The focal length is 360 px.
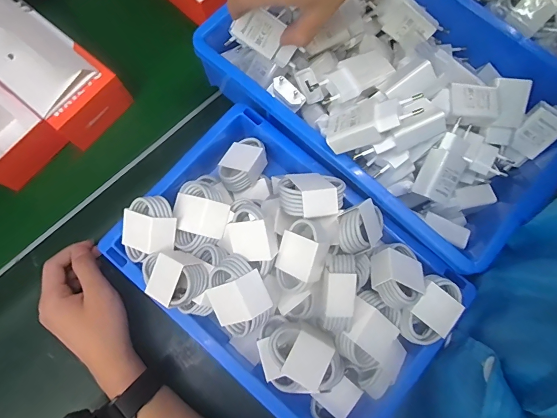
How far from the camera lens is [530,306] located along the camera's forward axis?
0.274 meters

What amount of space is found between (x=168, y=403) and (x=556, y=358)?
0.321 metres

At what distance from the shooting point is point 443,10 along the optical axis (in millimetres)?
398

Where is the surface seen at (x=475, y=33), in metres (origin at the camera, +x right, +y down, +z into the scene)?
(0.217, -0.194, 0.393)

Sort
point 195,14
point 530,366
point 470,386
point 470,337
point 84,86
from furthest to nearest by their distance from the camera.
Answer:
1. point 195,14
2. point 84,86
3. point 470,337
4. point 470,386
5. point 530,366

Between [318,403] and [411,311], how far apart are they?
0.424ft

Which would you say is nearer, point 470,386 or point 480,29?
point 470,386

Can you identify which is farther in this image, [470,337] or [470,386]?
[470,337]

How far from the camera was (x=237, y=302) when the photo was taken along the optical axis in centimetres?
29.6

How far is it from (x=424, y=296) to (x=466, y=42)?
29.4 centimetres

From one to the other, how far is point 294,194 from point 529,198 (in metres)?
0.250

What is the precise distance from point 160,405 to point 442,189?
0.341 metres

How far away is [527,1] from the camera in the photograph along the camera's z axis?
38.1cm

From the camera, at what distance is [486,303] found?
0.329 meters

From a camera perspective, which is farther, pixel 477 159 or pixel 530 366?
pixel 477 159

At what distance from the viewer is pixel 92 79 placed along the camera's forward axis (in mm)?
409

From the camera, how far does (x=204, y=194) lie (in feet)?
1.126

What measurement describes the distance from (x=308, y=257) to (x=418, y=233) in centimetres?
11.3

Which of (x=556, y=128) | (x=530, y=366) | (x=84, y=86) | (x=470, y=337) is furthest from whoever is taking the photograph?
(x=84, y=86)

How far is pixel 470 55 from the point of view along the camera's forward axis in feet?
1.358

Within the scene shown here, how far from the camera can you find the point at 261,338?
327 mm

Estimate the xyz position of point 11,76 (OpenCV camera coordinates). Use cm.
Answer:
(-30.7, -15.3, 41.0)

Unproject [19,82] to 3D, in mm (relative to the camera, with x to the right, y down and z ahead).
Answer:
(-297, -145, 409)
